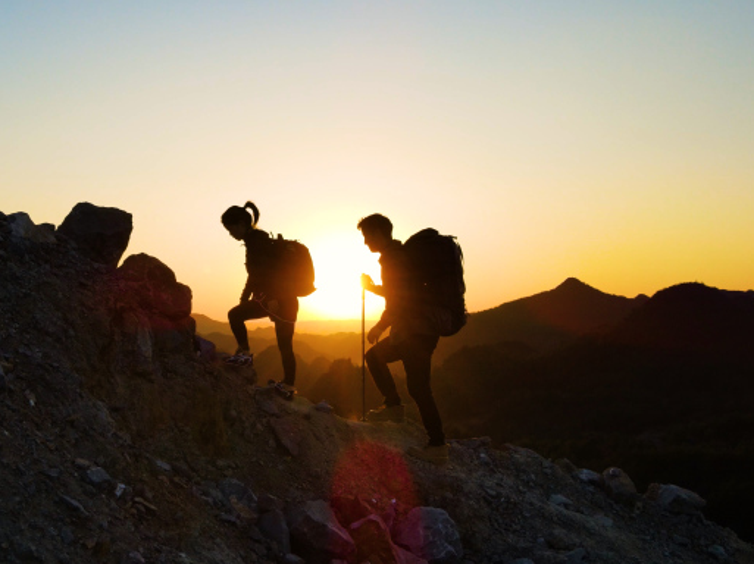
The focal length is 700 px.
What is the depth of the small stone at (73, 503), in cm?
446.1
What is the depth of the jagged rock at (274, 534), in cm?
563.3
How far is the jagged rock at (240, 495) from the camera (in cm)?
594.1
